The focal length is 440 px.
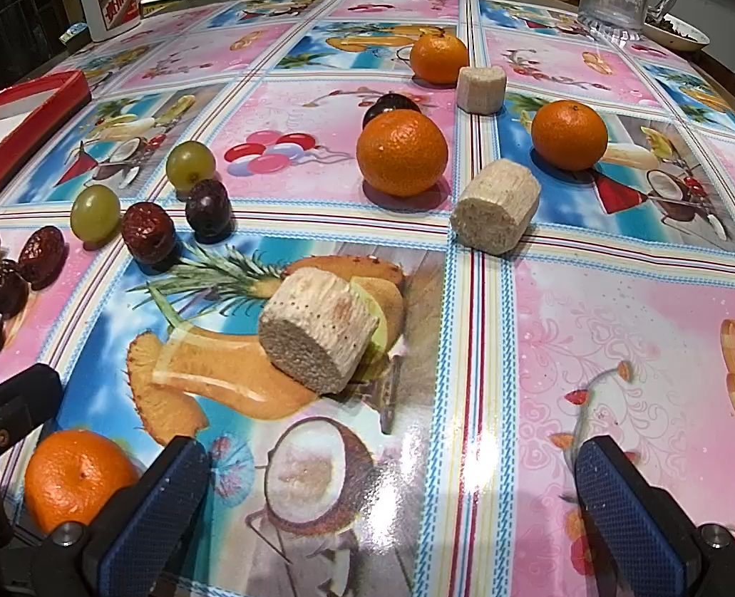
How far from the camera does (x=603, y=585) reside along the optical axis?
82 mm

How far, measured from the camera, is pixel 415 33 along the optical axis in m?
0.316

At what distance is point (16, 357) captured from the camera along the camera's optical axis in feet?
0.442

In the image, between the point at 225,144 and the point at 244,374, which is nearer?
the point at 244,374

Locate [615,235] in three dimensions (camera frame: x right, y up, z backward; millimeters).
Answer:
(102, 27, -159)

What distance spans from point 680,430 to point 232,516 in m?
0.134

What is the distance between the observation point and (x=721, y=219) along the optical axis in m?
0.164

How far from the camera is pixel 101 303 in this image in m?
0.149

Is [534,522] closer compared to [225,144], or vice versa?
[534,522]

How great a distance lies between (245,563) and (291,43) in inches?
13.80

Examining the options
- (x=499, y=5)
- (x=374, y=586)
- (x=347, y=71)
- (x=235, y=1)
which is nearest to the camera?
(x=374, y=586)

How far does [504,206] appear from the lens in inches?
5.38

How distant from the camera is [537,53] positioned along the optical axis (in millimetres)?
295

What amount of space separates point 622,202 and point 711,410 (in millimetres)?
103

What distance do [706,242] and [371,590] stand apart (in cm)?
19.4

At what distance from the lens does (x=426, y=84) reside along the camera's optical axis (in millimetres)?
247

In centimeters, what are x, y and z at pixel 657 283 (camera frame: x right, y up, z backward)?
(11.2, 0.7, -14.3)

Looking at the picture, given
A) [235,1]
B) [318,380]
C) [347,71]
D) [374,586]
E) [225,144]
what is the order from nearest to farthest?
[374,586] < [318,380] < [225,144] < [347,71] < [235,1]

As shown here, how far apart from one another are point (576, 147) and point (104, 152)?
0.261 metres

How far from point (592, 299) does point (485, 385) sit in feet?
0.177

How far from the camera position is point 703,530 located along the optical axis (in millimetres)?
56

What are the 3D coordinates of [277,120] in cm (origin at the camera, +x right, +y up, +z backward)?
(-5.0, 9.7, -22.3)
